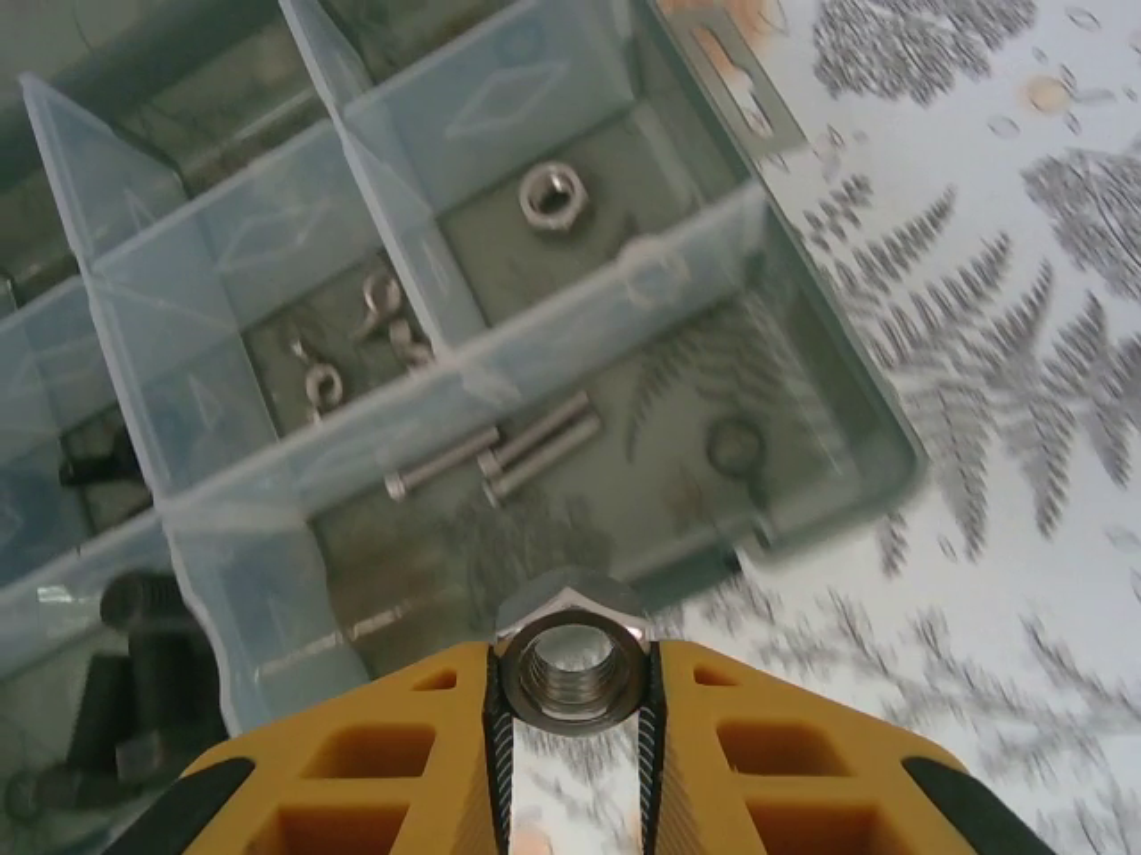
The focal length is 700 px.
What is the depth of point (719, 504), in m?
0.186
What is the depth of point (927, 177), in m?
0.187
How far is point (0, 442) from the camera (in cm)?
21.1
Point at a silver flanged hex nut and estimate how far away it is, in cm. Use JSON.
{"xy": [560, 702], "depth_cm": 8.6}
